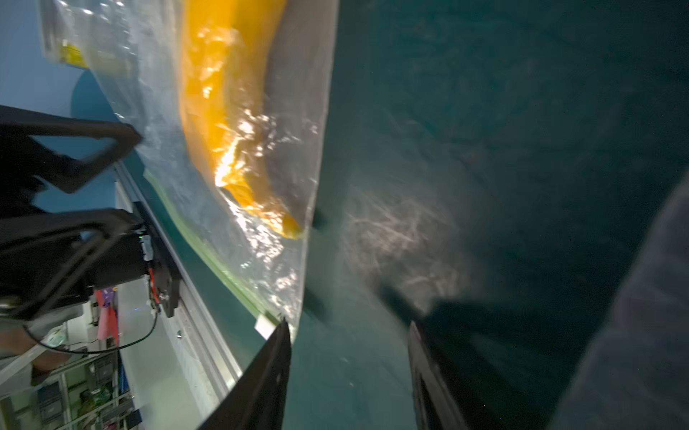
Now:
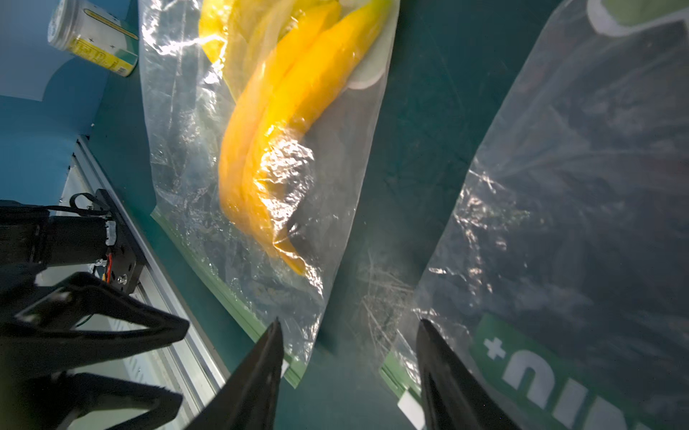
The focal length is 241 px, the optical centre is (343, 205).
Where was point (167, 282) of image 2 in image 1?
[194, 298]
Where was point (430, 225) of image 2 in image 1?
[594, 229]
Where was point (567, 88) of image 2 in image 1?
out of view
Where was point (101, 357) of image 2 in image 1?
moved
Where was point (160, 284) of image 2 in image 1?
[190, 300]
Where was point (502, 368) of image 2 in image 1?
out of view
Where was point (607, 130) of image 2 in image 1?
out of view
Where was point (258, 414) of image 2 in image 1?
on the gripper
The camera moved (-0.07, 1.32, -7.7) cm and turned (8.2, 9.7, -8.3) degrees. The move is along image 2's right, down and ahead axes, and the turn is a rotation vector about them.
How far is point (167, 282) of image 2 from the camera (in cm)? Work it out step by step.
Same point in image 1: (194, 298)
Lens distortion: small
With the camera's turn undone = (194, 298) rotated by (-8.2, -9.7, 8.3) degrees = (98, 326)
Disparity in x = 98 - 167 = -69 px
Pixels from centre = 98 - 343 = -245 px
Depth = (focal length * move right - pixels from centre * move ahead) / disparity = (241 * (-0.07) - (-245) * (-7.7)) / (-69) = (-16.87 - 1886.5) / (-69) = -1903.37 / (-69) = 27.6 cm
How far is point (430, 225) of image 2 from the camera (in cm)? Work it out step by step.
Same point in image 1: (594, 229)
Lens distortion: small
With the camera's turn undone = (594, 229) rotated by (-8.2, -9.7, 8.3) degrees = (520, 288)
Disparity in x = 520 - 430 = 90 px
Pixels from centre = 520 - 343 = 177 px
Depth = (focal length * move right - pixels from centre * move ahead) / disparity = (241 * (-0.07) - 177 * (-7.7)) / 90 = (-16.87 - (-1362.9)) / 90 = 1346.03 / 90 = 15.0 cm
